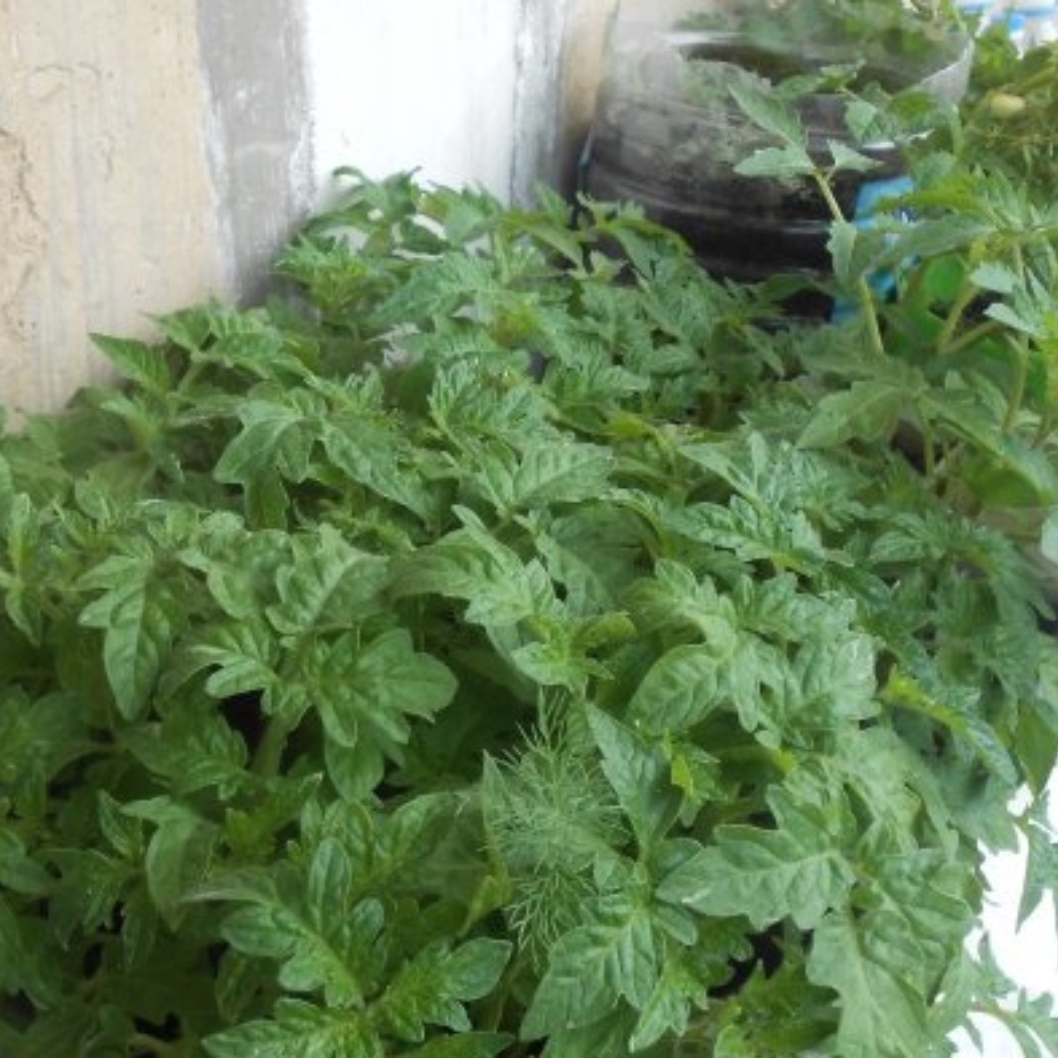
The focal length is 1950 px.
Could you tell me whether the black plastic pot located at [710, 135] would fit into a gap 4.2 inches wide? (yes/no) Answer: no
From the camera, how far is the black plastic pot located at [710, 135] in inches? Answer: Relative to the camera, the black plastic pot located at [710, 135] sits at a depth of 38.9 inches.
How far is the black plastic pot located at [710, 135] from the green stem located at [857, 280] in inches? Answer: The distance separating the black plastic pot located at [710, 135] and the green stem located at [857, 280] is roughly 9.2 inches.
